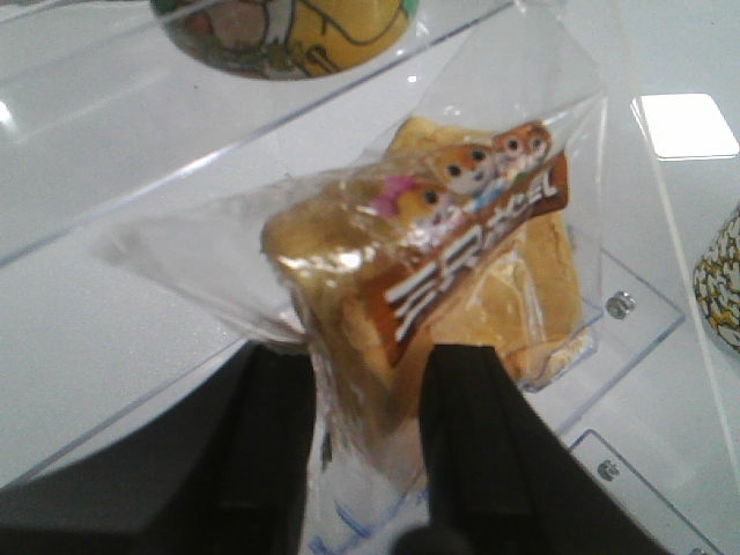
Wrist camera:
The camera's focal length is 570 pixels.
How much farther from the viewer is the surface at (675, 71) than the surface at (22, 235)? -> 9.4 centimetres
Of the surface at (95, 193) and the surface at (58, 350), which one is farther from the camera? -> the surface at (95, 193)
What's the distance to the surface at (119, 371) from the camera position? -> 28.9 centimetres
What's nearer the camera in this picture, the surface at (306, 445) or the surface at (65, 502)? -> the surface at (65, 502)
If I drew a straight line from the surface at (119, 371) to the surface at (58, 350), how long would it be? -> 3.7 centimetres
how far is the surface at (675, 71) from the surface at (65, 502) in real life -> 48.6 centimetres
